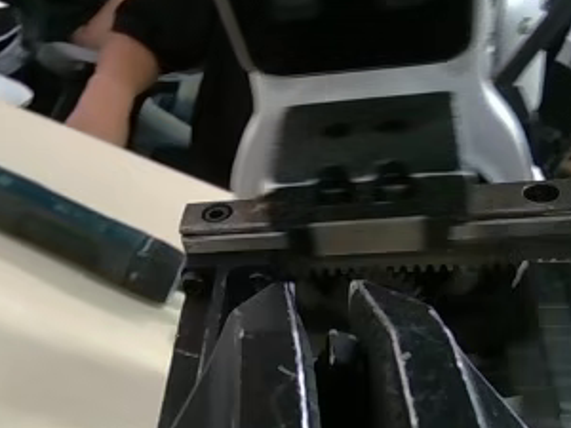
1. how far between the electric screwdriver @ (56, 227) and the surface at (345, 274)
A) 29.6 inches
B) 14.8 inches
C) 7.4 inches
D) 3.7 inches
B) 14.8 inches
2. Looking at this photo, would you say the surface at (345, 274) is nearer to the camera than the electric screwdriver @ (56, 227)?
A) No
B) Yes
B) Yes
3. Give the depth of the surface at (480, 77) relative to the camera.
A) 8.8 inches
B) 5.7 inches
B) 5.7 inches
4. please estimate depth for the surface at (126, 269)
A) 18.7 inches
B) 5.0 inches
C) 9.7 inches
A) 18.7 inches
